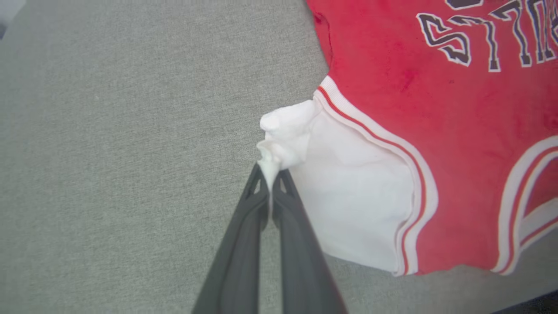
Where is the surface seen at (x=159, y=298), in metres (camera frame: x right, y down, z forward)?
(-0.088, 0.109, 0.154)

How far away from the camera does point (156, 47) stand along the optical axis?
0.21m

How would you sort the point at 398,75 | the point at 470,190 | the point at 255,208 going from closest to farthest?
the point at 255,208 < the point at 470,190 < the point at 398,75

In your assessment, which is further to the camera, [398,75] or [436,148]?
[398,75]

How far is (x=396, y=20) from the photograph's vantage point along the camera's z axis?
185 millimetres

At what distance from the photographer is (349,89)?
0.552 ft

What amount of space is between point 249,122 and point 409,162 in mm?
121

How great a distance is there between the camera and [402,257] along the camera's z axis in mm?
141

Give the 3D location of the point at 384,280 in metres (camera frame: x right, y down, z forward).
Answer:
(0.077, 0.093, 0.150)

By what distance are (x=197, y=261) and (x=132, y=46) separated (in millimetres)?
216

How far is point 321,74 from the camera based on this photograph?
0.18 metres

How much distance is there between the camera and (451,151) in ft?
0.49

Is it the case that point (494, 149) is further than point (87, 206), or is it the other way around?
point (87, 206)

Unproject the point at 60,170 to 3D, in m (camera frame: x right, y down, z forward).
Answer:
(-0.193, 0.018, 0.181)

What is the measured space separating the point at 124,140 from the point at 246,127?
107 millimetres

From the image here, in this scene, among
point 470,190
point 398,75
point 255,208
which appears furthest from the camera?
point 398,75

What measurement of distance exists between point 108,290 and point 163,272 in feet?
0.15

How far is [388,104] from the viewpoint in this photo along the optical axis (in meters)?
0.16

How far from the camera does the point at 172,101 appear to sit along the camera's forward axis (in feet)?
0.61

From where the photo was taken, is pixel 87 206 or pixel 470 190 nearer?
pixel 470 190

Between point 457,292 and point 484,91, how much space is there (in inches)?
5.94

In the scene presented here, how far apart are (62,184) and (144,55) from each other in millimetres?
138

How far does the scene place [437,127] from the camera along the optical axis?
6.01 inches
